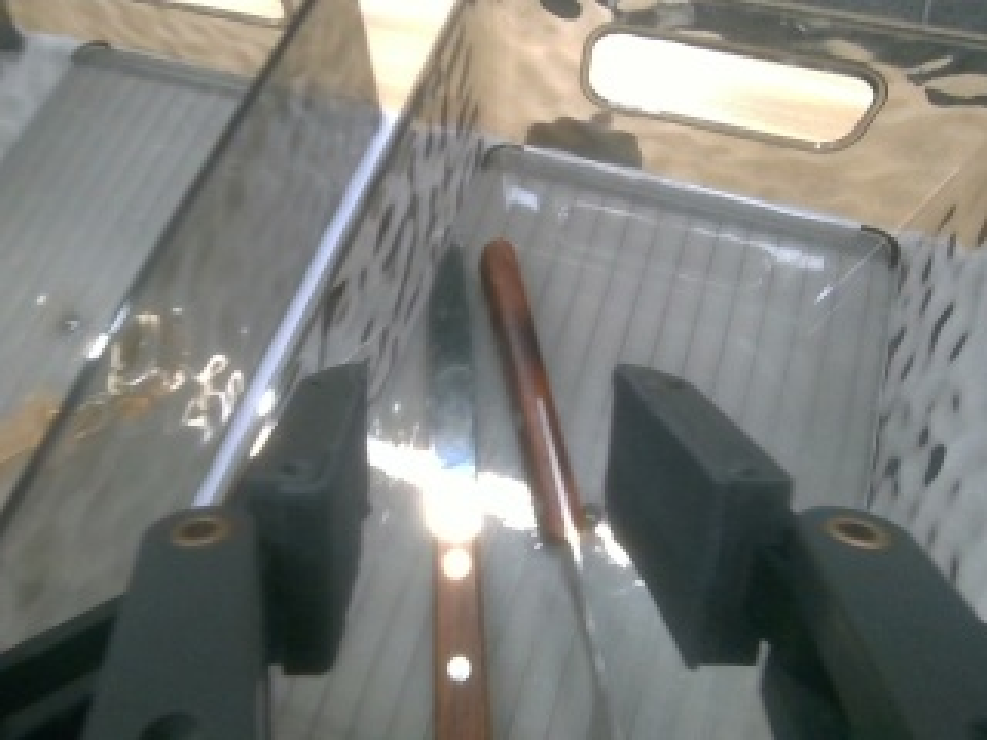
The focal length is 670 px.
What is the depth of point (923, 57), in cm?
18.0
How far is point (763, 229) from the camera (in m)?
0.237
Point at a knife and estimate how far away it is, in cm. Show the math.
Position in the image: (451, 501)
Endpoints: (425, 493), (475, 491)
Span in the image = √((475 − 425)² + (493 − 491)²) = 50 px
Actual span ≈ 1.6 cm
Distance = focal length × actual span / span in the image = 670 × 1.6 / 50 = 21.4 cm
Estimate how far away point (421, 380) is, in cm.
22.6
